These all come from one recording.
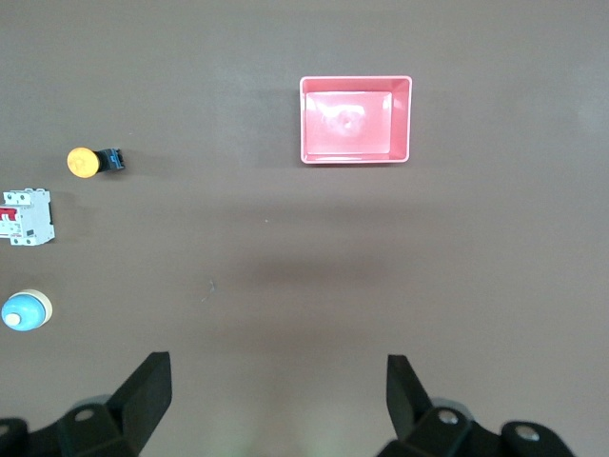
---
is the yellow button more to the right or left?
Left

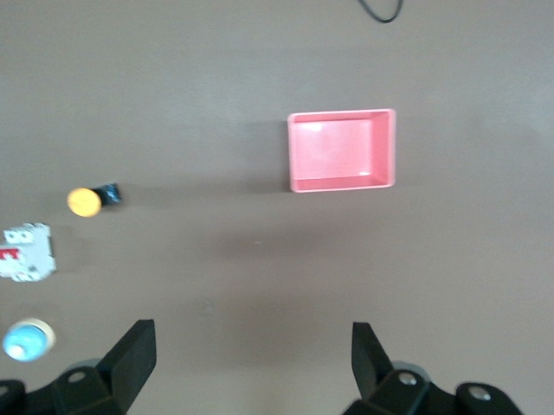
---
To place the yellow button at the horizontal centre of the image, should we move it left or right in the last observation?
Right

